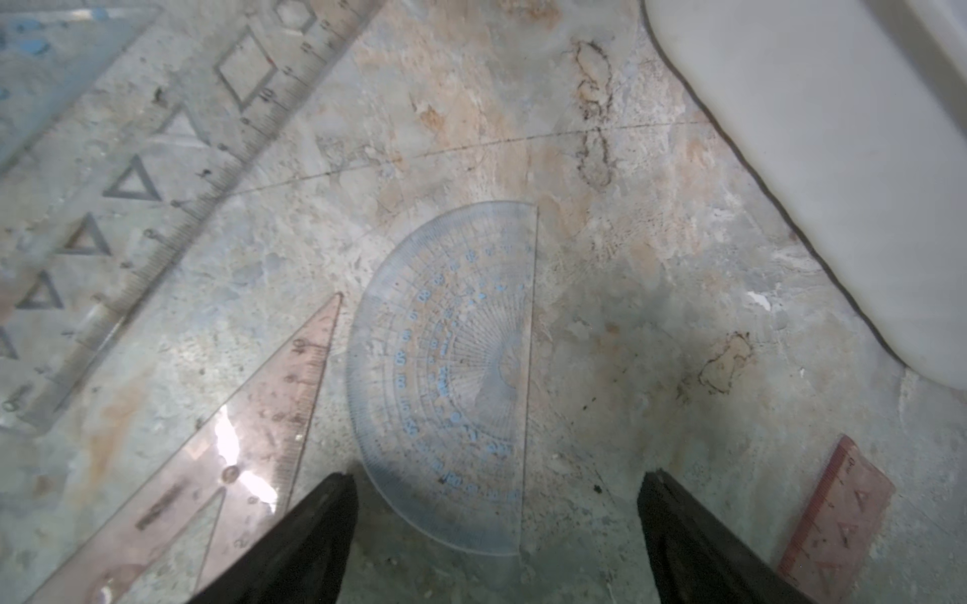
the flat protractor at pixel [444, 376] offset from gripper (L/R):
1.6 centimeters left
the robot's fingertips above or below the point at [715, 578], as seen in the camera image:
above
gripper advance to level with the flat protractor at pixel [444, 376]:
2.4 centimeters
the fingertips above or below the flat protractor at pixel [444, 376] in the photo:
below
